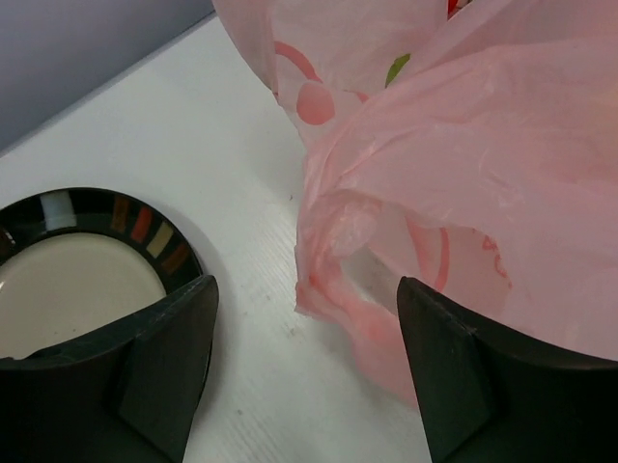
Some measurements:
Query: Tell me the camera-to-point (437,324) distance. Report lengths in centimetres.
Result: It's about 10.1 centimetres away.
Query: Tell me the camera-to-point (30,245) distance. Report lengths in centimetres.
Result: It's about 28.4 centimetres away.
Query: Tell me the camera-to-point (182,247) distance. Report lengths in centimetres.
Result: It's about 26.0 centimetres away.
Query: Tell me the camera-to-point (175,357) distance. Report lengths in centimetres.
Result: It's about 10.2 centimetres away.
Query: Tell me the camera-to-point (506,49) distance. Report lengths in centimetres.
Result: It's about 18.5 centimetres away.
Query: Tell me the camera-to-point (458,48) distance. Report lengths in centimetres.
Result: It's about 18.1 centimetres away.
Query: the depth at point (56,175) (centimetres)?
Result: I'd estimate 31.7 centimetres.
